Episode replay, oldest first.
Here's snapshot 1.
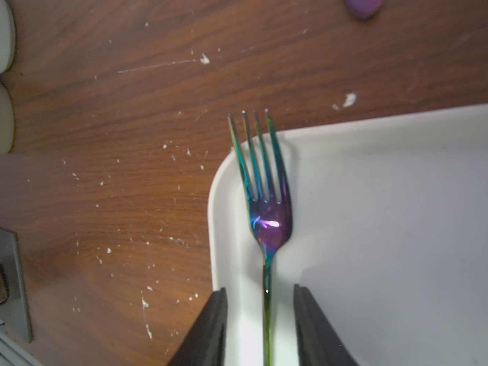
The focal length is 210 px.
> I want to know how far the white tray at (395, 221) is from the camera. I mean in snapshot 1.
7.7 cm
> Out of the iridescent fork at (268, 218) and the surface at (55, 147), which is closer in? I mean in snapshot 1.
The iridescent fork at (268, 218)
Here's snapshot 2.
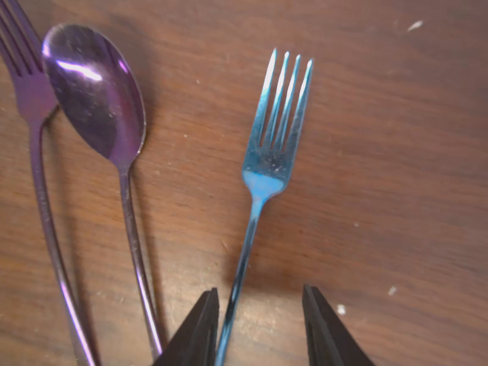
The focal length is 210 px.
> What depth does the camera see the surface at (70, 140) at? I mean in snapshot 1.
18.8 cm
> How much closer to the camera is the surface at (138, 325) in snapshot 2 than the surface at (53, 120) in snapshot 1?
8.3 cm
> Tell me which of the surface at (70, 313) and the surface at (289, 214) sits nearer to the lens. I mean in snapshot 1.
The surface at (289, 214)
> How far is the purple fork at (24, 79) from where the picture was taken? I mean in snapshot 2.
10.7 cm
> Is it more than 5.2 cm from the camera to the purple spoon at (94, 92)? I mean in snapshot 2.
Yes
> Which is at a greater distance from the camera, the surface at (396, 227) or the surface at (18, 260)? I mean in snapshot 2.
The surface at (18, 260)
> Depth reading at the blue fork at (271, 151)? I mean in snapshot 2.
10.0 cm
